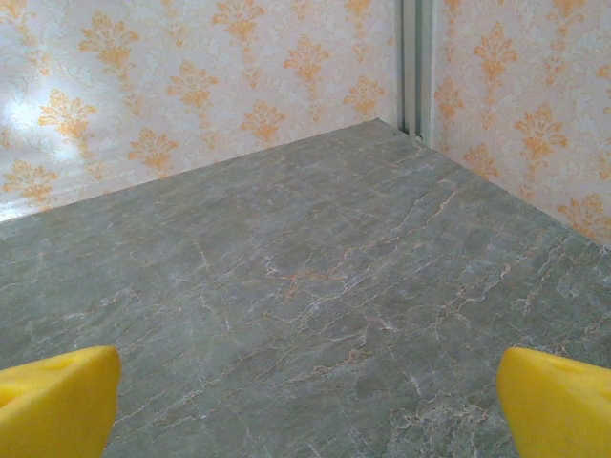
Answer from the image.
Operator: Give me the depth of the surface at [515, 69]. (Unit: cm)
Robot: ~35.5 centimetres
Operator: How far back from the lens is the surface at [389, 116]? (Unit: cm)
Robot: ~53.5 centimetres
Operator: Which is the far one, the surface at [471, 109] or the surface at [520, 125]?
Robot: the surface at [471, 109]
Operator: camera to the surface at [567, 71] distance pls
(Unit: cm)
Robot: ~30.5 centimetres
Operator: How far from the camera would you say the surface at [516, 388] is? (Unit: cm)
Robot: ~8.6 centimetres
